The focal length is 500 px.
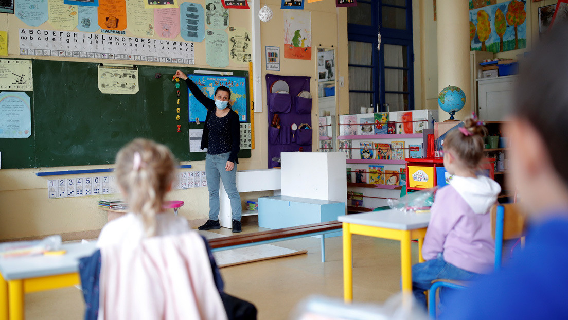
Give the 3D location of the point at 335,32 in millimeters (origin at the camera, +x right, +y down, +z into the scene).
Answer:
(721, -1776, 6973)

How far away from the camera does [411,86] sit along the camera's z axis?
8672 mm

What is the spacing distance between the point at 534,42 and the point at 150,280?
126 cm

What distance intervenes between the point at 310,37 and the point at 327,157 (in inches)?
82.9

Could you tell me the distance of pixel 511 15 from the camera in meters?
7.68

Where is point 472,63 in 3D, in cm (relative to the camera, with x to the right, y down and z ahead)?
(293, -151, 780)

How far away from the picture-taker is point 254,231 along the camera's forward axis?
552 centimetres

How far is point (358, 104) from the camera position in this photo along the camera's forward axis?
7.87m

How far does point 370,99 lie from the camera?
8047 millimetres

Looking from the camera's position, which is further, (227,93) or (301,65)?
(301,65)

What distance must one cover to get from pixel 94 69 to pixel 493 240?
4.40m

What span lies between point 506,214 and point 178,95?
4.28 m

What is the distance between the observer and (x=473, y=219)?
221cm

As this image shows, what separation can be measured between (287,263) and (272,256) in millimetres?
213

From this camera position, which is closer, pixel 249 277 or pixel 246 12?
pixel 249 277

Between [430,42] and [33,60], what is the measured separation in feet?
20.5

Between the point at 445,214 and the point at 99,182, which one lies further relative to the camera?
the point at 99,182

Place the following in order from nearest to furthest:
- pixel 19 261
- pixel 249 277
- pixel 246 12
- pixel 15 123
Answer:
pixel 19 261, pixel 249 277, pixel 15 123, pixel 246 12

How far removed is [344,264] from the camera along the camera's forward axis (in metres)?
2.68

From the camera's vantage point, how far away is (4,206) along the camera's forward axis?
16.0ft

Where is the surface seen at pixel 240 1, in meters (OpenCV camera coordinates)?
(-0.41, -1.51, 4.75)

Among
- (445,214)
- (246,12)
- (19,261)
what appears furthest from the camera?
(246,12)

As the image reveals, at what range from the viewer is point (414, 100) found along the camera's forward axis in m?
8.69
